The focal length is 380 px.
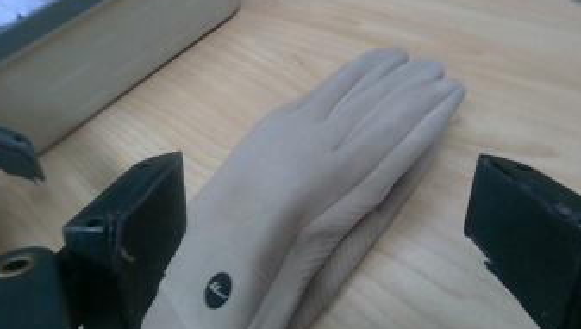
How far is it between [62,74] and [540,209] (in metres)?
0.299

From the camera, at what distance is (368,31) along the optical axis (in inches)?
11.62

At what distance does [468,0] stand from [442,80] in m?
0.139

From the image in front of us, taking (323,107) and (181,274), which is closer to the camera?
(181,274)

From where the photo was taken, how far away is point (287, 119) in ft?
0.674

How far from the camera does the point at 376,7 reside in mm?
314

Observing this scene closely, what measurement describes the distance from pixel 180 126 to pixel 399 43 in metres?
0.173

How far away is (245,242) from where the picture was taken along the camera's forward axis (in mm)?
166

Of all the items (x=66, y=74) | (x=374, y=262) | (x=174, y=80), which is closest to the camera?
(x=374, y=262)

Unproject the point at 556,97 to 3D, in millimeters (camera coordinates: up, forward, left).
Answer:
(39, 216, -154)

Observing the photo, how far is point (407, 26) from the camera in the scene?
288 millimetres

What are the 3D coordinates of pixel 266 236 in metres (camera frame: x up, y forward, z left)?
(-0.031, 0.163, 0.010)

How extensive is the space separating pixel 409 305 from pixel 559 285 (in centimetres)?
10.3

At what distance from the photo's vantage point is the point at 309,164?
17.9 centimetres

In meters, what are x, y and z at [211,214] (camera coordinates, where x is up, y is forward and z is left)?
(-0.025, 0.185, 0.039)

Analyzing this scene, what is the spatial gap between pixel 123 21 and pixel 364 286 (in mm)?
254

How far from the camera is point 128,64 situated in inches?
11.87

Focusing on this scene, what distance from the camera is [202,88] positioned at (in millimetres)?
295

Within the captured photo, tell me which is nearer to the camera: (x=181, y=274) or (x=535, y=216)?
(x=535, y=216)

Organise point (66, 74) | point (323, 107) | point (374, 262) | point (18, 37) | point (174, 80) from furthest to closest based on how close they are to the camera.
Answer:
point (174, 80) → point (66, 74) → point (18, 37) → point (323, 107) → point (374, 262)

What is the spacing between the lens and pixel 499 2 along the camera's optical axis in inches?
11.10

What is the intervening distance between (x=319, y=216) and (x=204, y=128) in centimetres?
13.0

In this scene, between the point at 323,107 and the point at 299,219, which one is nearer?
the point at 299,219
